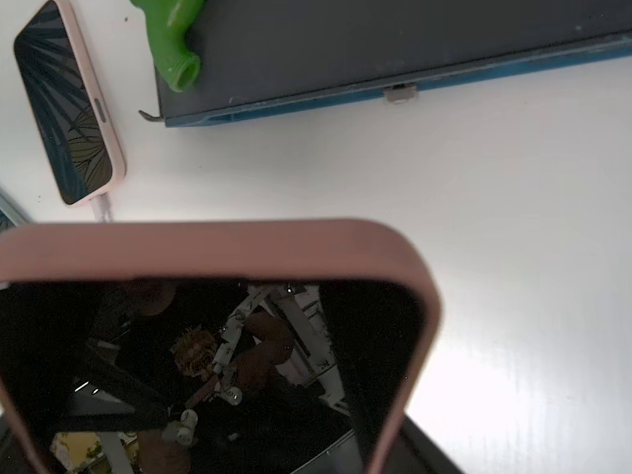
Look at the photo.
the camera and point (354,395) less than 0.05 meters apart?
No
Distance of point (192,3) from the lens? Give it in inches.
7.0 inches
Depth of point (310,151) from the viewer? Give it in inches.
9.4 inches
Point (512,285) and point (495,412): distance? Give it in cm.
6.1 centimeters
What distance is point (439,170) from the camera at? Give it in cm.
22.2 centimeters
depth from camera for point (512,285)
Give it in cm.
22.6 centimeters
